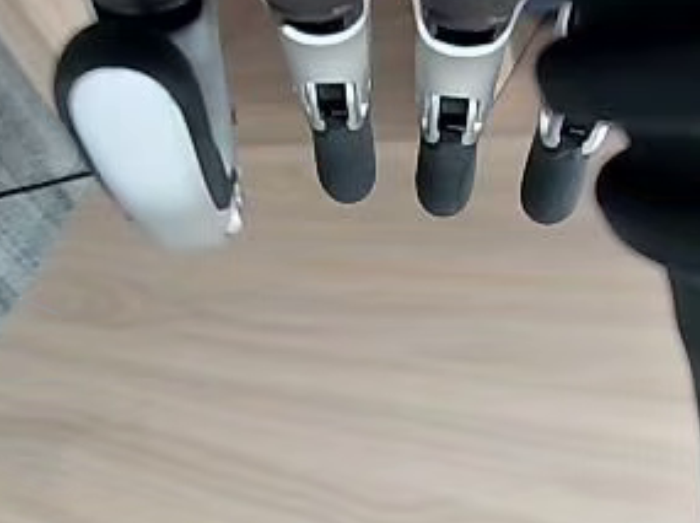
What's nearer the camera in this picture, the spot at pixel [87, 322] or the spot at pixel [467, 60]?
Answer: spot at pixel [467, 60]
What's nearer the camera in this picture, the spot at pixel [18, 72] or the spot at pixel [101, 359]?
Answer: spot at pixel [101, 359]
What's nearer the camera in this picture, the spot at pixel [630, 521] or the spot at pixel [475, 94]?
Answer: spot at pixel [475, 94]
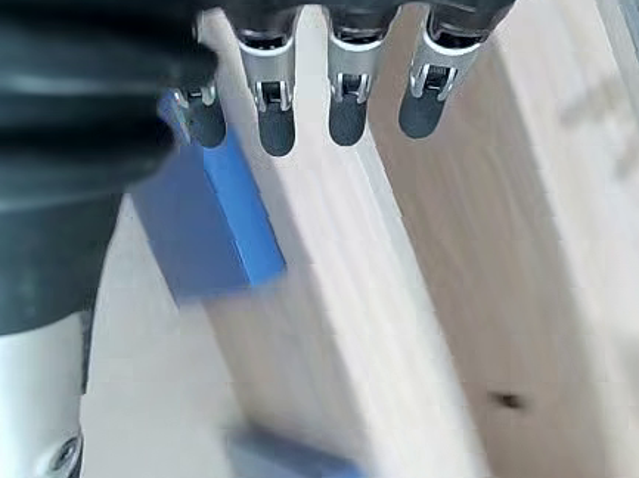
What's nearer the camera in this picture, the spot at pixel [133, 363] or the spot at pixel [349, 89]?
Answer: spot at pixel [349, 89]
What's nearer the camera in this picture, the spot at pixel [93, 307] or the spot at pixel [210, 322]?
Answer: spot at pixel [93, 307]
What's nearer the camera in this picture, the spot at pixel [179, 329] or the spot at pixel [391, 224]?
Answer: spot at pixel [391, 224]
